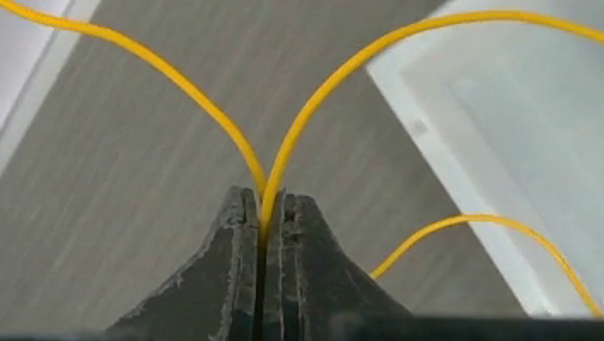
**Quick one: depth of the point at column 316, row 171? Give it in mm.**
417 mm.

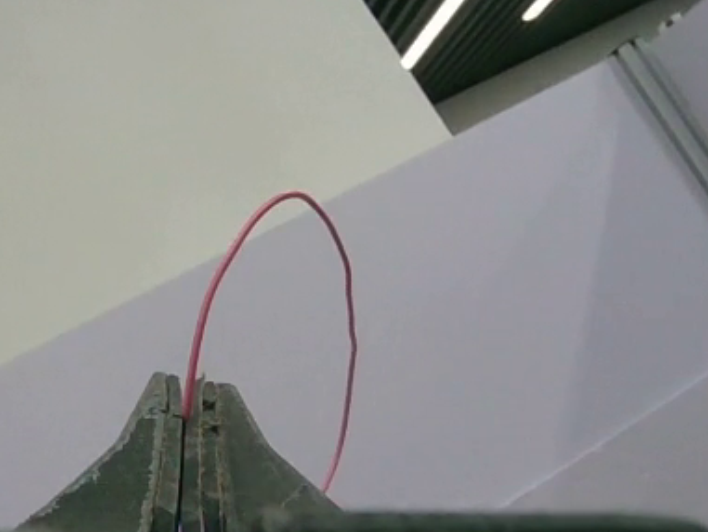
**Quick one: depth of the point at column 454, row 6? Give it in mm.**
3710 mm.

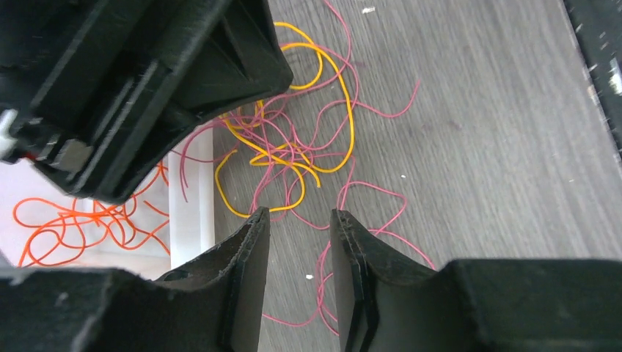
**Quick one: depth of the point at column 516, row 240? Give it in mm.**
181 mm.

